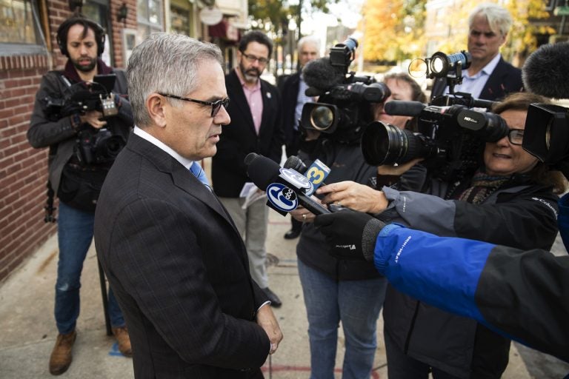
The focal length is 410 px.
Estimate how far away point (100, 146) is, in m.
2.42
